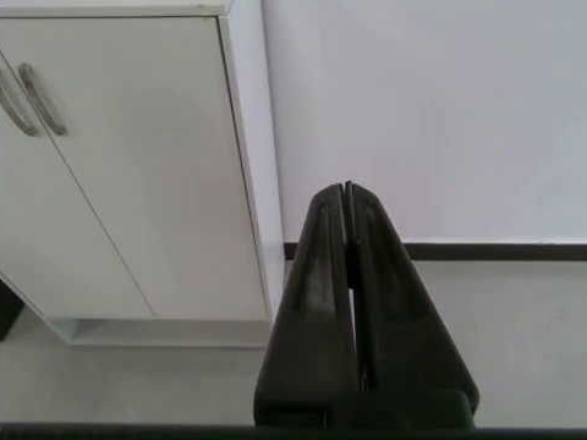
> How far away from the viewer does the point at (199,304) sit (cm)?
112.9 cm from the camera.
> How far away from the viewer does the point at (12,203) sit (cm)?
80.3 cm from the camera.
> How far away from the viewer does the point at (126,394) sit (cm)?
105.6 cm from the camera.
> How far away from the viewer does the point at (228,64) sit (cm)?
57.2 cm from the camera.
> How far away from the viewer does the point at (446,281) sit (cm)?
118.2 cm from the camera.
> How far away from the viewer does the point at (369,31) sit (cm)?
71.9 cm from the camera.
